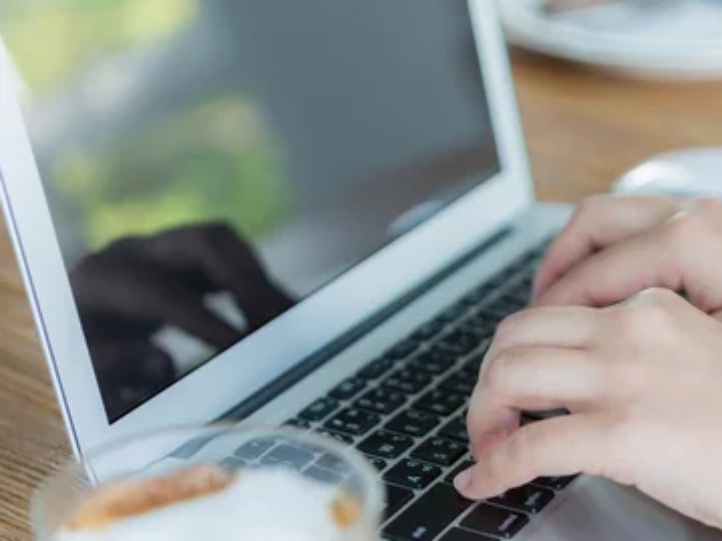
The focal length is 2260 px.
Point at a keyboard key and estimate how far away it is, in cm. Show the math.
Position in the image: (427, 517)
Edges: (389, 539), (459, 495)
Apparent size = sqrt((459 - 389)^2 + (539 - 495)^2) = 83 px
Physical size ≈ 2.7 cm
Distance = focal length * physical size / apparent size = 2260 * 2.7 / 83 = 73.5 cm
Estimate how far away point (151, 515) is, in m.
0.594
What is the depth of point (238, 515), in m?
0.595
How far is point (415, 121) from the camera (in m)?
0.889
